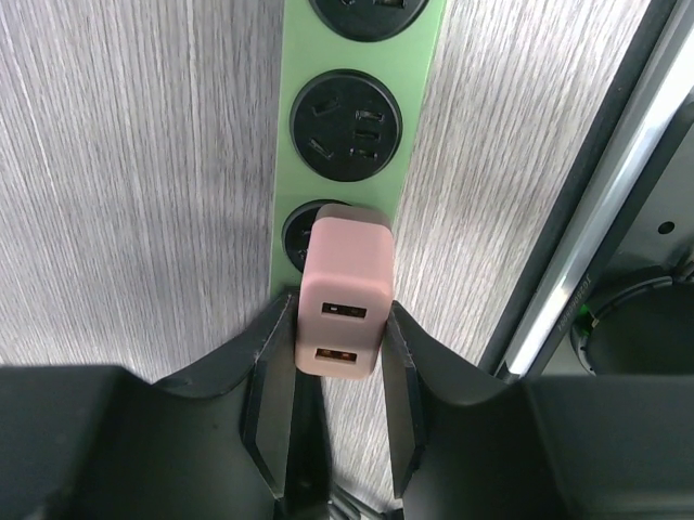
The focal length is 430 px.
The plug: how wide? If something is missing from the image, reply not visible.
2.7 centimeters

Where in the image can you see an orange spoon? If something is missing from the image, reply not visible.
not visible

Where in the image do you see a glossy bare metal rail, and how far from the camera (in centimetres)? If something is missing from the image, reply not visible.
607,206, 18.0 centimeters

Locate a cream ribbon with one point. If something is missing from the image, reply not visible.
not visible

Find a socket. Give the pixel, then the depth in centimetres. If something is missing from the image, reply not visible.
363,57, 12.6 centimeters

